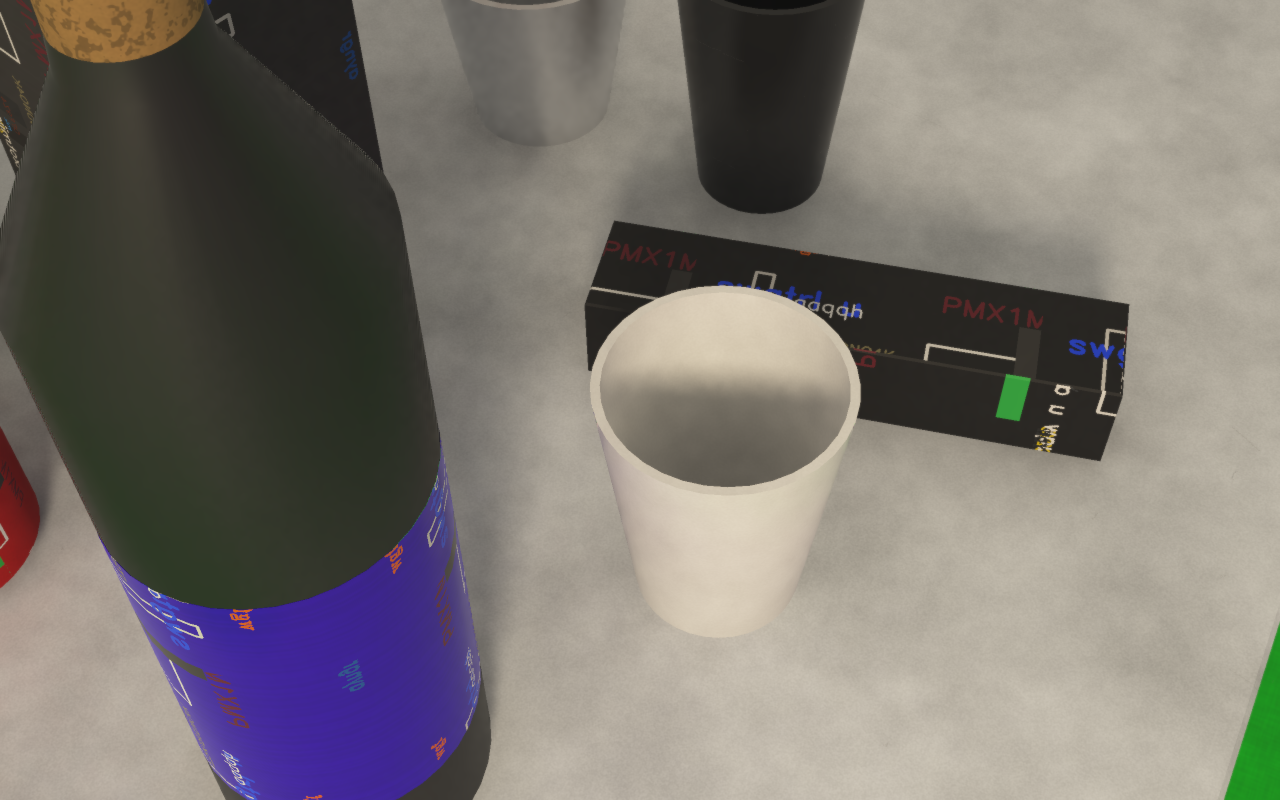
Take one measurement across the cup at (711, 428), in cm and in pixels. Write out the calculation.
Real size ≈ 11.5 cm
Opposite edges: (649, 604), (761, 290)
Apparent size = √((761 - 649)² + (604 - 290)²) = 333 px
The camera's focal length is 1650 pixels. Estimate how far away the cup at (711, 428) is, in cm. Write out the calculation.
Distance = focal length · real size / apparent size = 1650 · 11.5 / 333 = 57.0 cm
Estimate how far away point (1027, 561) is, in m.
0.577
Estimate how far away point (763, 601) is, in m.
0.542
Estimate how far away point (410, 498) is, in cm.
39.5
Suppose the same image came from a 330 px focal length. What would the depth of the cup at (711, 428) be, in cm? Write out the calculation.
Distance = focal length · real size / apparent size = 330 · 11.5 / 333 = 11.4 cm
